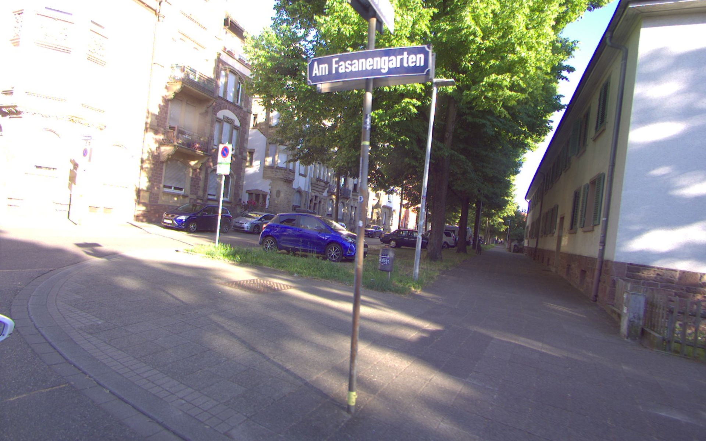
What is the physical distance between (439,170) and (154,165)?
16.5 metres

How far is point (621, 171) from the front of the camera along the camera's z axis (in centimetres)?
837

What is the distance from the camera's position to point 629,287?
23.4 feet

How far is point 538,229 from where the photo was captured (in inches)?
1063

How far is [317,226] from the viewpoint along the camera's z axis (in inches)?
479

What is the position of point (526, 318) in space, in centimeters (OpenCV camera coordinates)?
(307, 153, 650)

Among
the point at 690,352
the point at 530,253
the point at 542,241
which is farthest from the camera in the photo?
the point at 530,253

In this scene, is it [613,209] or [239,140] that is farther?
[239,140]

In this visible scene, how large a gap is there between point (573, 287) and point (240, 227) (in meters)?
19.1

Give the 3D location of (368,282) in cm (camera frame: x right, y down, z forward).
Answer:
(31, 108, 781)

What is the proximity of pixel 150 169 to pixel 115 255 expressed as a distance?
13.3 m

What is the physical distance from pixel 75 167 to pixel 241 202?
39.4ft

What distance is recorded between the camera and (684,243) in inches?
302

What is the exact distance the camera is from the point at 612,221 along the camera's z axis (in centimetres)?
869

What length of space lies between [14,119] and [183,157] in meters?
7.83

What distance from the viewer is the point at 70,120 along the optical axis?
16876mm

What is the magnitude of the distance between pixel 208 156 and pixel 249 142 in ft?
39.9

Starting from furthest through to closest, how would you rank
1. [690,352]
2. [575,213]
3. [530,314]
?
[575,213]
[530,314]
[690,352]

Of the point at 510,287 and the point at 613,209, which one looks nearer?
the point at 613,209

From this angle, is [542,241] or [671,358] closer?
[671,358]

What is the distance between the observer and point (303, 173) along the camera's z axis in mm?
36983

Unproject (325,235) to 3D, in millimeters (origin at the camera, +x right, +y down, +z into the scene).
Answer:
(-961, 167, 12058)

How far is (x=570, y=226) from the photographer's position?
13903mm
